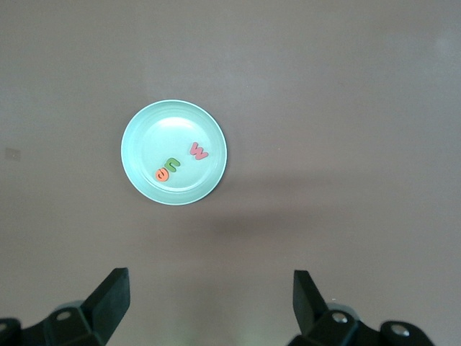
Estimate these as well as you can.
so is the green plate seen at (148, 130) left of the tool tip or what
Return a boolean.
True
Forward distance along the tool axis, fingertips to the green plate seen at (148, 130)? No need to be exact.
39 centimetres
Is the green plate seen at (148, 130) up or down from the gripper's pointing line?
Up
